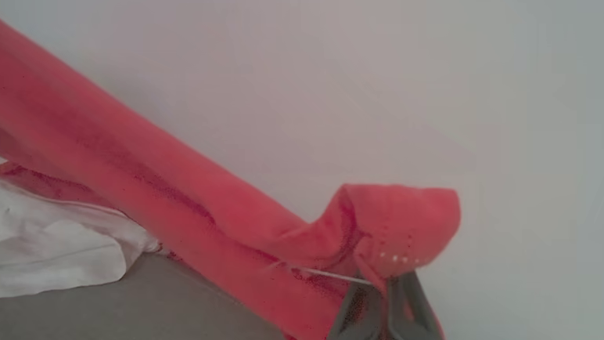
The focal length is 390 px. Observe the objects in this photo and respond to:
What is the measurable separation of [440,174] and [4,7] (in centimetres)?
44.3

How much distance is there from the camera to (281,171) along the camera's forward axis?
390mm

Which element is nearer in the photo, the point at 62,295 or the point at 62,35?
the point at 62,295

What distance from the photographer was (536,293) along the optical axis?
1.089 feet

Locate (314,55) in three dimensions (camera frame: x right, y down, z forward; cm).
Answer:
(1.1, -8.6, 30.4)

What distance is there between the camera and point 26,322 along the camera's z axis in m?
0.304

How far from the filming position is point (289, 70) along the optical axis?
1.058 feet

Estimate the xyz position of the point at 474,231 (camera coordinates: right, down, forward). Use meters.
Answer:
(0.156, 0.055, 0.327)

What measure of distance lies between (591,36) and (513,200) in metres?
0.134

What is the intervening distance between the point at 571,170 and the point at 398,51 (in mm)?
155

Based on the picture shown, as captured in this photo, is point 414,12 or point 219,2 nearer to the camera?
point 414,12

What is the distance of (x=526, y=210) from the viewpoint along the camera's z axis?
0.289m

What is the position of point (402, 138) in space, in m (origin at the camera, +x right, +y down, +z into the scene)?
(0.082, -0.026, 0.308)

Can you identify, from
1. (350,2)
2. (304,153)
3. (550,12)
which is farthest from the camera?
(304,153)

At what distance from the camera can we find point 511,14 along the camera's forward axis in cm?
22.3

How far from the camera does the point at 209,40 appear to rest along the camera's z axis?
341 millimetres

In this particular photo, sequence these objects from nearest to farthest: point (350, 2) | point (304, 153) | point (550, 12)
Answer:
point (550, 12), point (350, 2), point (304, 153)

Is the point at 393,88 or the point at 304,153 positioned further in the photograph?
the point at 304,153

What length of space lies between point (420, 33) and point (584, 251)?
227mm

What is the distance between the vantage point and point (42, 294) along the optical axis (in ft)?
1.060

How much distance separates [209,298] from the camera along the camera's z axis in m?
0.341

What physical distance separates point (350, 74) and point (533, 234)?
20.4 centimetres

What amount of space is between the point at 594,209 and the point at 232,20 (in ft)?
1.039
